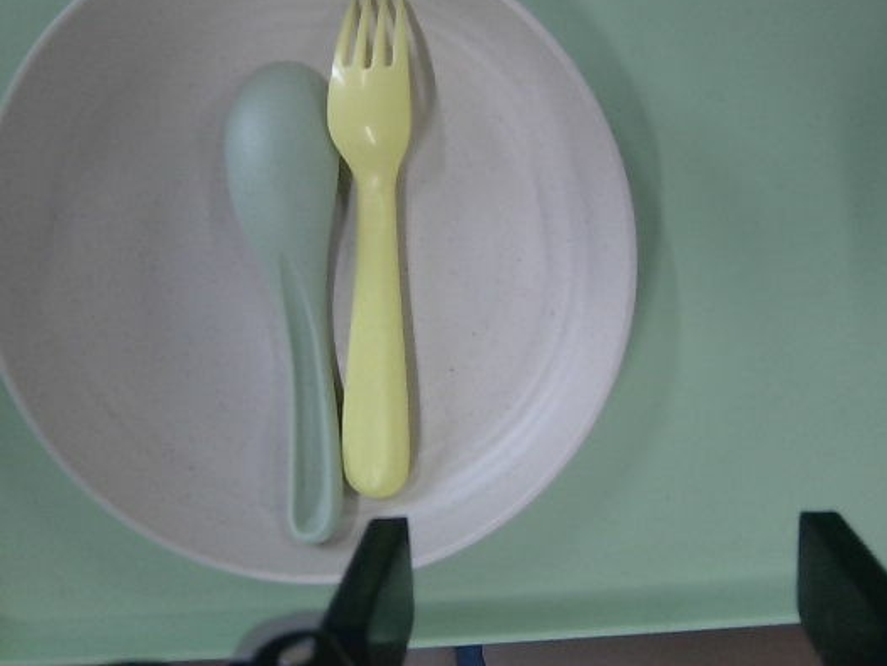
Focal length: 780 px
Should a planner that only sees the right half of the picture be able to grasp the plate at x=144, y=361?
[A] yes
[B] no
B
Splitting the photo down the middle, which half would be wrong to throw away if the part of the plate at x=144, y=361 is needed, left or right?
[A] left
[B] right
A
